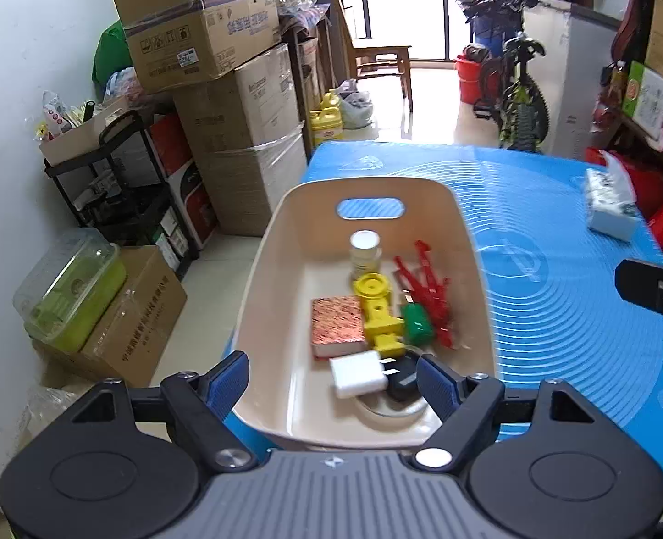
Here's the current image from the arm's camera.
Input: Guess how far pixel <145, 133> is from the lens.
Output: About 0.849 m from the camera.
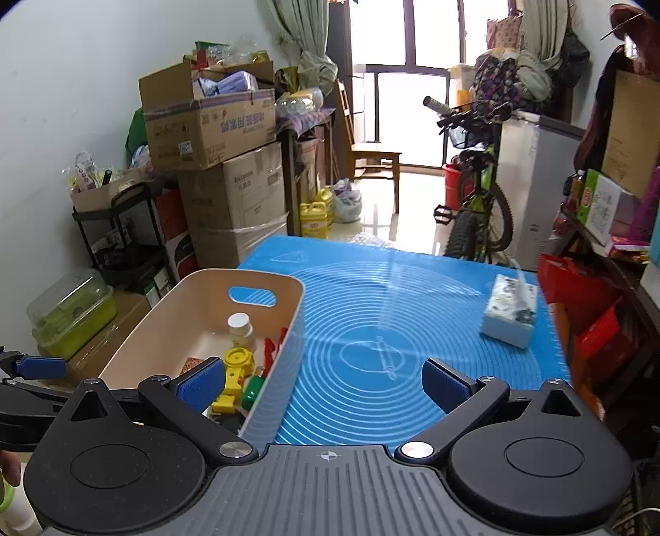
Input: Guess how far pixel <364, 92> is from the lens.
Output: About 2.442 m from the camera.
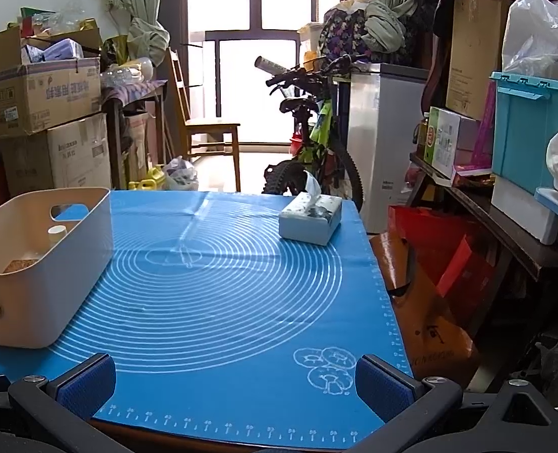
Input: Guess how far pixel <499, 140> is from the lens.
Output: About 0.829 m from the camera.
